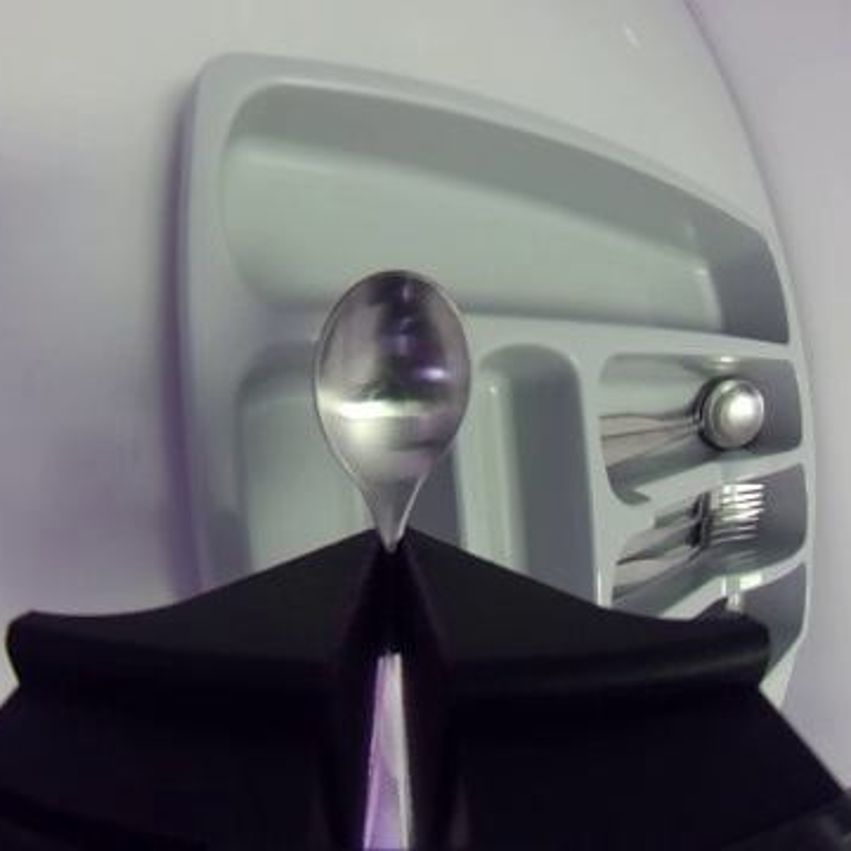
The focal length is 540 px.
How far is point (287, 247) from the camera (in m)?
0.17
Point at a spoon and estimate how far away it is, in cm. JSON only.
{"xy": [393, 377], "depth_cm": 9.2}
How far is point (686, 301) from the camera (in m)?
0.31
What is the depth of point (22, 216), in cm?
12.6
